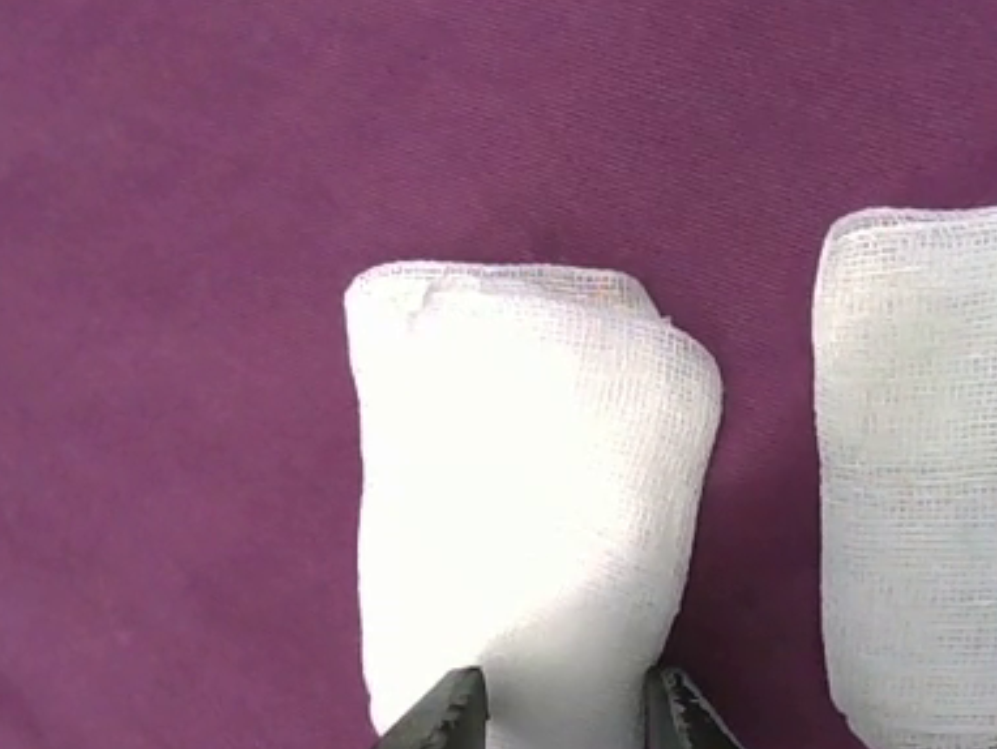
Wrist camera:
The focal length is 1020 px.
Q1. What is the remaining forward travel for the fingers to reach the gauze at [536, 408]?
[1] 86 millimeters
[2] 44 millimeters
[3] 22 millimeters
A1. 3

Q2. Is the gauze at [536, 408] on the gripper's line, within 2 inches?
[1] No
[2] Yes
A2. 2

